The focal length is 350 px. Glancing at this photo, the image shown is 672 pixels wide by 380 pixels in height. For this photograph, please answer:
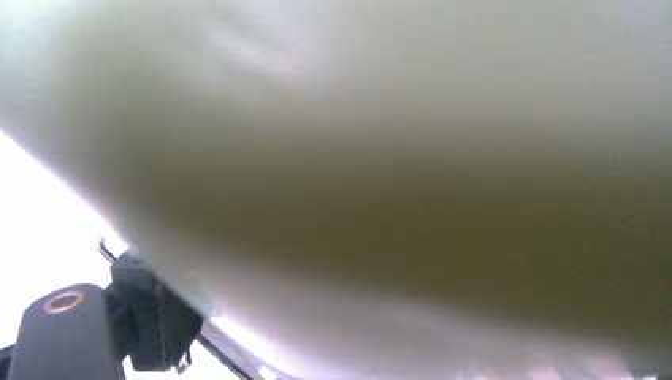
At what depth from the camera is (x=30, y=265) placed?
252 millimetres

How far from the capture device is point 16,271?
0.817ft

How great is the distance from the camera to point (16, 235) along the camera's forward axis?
265 mm

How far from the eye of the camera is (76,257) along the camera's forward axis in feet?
0.847

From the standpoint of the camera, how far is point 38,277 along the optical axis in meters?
0.248

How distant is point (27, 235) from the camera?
0.265 m

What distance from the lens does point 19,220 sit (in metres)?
0.272
